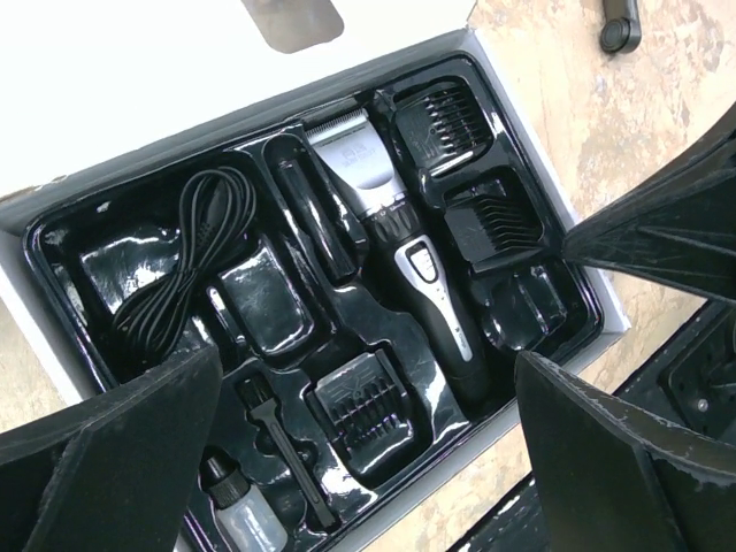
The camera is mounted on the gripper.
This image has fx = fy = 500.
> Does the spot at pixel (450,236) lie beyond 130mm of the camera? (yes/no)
yes
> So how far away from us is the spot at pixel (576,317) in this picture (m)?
0.302
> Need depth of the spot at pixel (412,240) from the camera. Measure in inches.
10.6
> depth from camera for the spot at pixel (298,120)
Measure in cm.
25.8
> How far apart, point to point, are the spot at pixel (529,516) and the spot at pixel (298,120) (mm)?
290
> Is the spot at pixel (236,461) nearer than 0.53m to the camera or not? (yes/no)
yes
